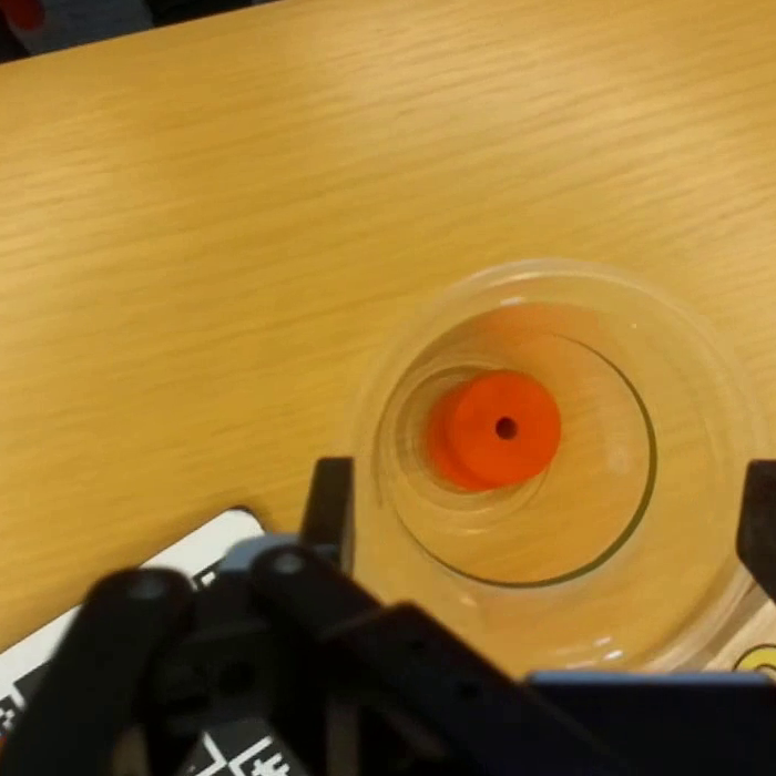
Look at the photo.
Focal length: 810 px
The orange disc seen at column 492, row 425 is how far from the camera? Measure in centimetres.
26.0 centimetres.
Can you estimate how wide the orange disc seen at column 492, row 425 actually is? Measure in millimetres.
45 millimetres.
